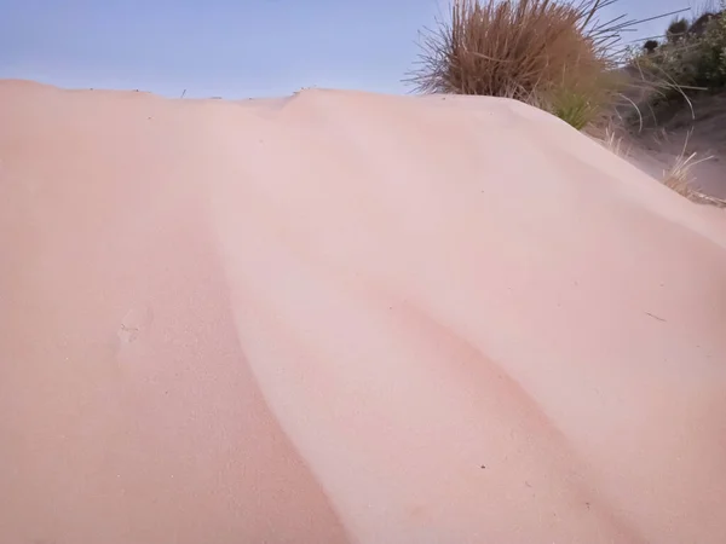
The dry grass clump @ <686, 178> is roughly 0.8 ft across.
